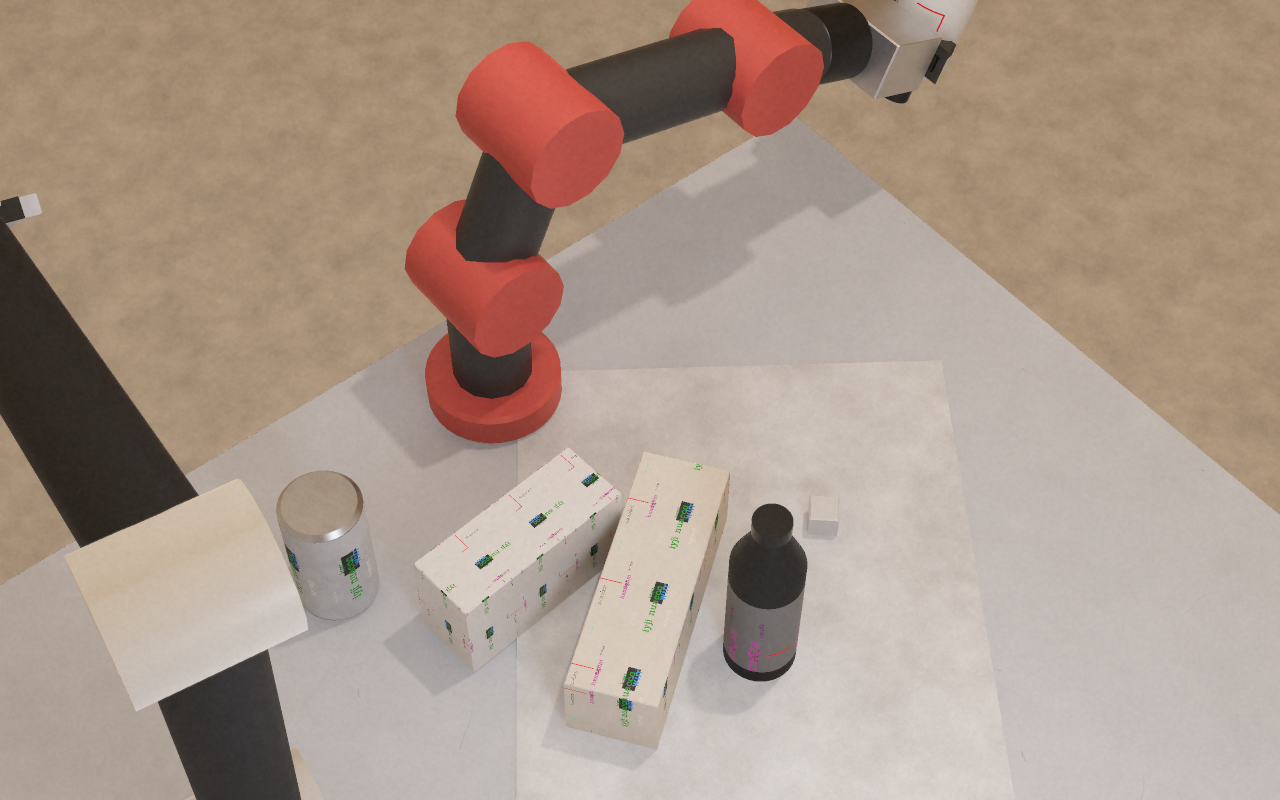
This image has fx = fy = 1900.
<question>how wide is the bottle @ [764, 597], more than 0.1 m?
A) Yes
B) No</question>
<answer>B) No</answer>
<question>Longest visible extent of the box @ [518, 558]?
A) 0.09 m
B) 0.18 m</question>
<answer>B) 0.18 m</answer>
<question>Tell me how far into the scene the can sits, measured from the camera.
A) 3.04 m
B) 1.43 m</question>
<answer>B) 1.43 m</answer>
